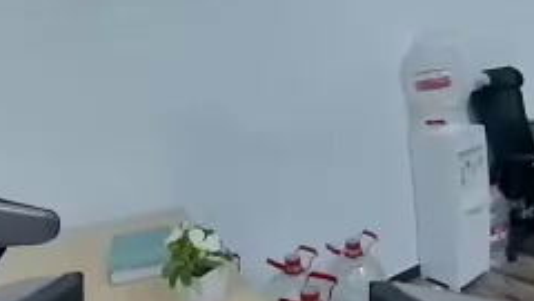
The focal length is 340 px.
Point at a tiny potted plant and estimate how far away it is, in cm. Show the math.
Pixel: (199, 259)
Edge pixels: (173, 289), (222, 240)
Size in pixels = √((222 − 173)² + (289 − 240)²) = 69 px
Physical size ≈ 11.1 cm
Distance = focal length × physical size / size in pixels = 340 × 11.1 / 69 = 54.7 cm
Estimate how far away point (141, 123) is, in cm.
125.0
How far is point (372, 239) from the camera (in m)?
1.19
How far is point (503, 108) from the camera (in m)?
1.74
